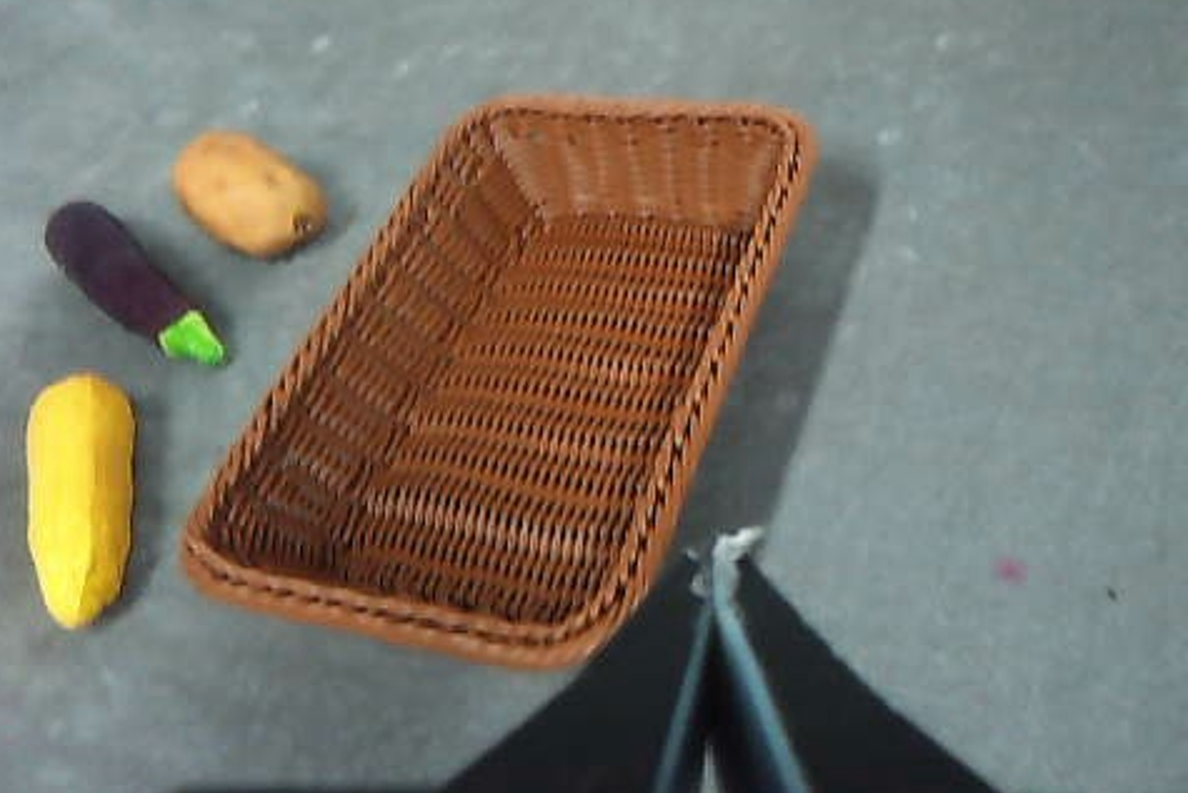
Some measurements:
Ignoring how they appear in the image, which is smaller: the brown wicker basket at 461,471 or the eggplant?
The eggplant.

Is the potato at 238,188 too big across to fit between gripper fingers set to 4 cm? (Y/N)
Y.

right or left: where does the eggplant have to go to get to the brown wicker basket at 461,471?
Right.

